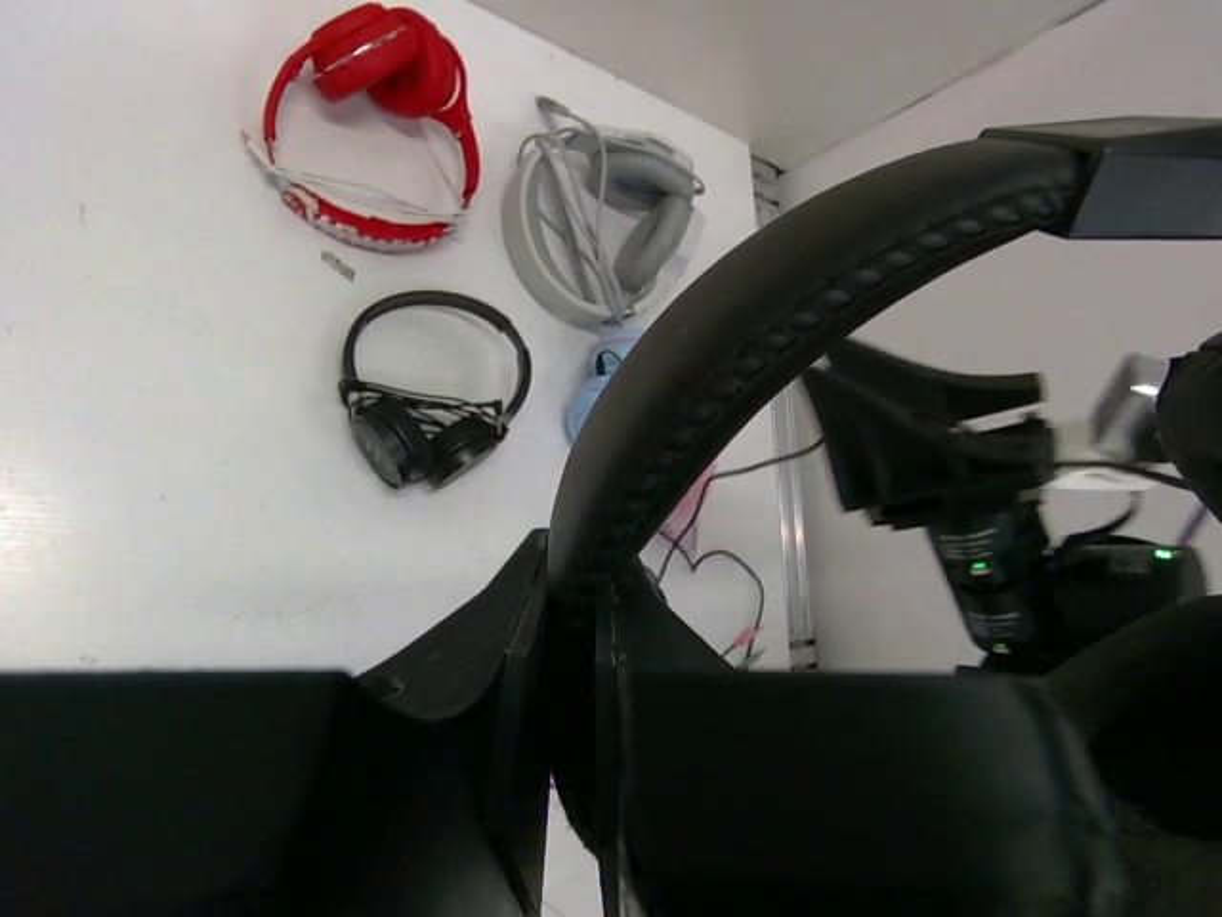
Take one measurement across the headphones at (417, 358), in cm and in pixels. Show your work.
True span: about 15.7 cm
Opposite edges: (381, 301), (482, 458)
Span in pixels = sqrt((482 - 381)^2 + (458 - 301)^2) = 187 px
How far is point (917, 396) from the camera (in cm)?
39.3
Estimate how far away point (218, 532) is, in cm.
52.6
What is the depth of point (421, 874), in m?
0.05
